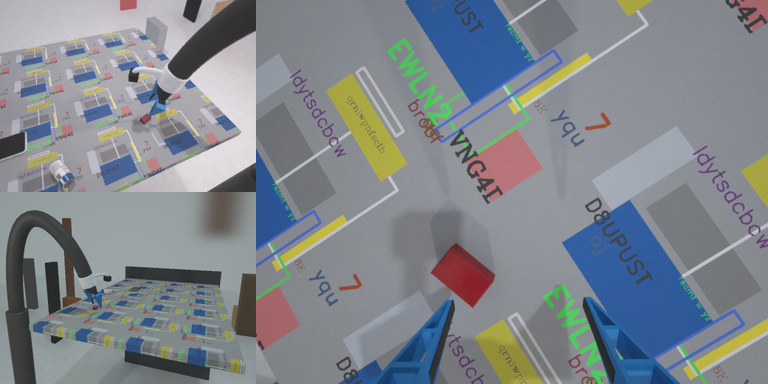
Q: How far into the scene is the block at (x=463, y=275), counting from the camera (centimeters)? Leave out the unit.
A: 12.5
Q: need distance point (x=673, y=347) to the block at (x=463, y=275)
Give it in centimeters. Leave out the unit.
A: 13.5
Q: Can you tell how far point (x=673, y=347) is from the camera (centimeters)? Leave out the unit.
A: 13.2
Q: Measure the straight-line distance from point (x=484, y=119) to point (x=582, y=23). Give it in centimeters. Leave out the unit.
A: 8.9
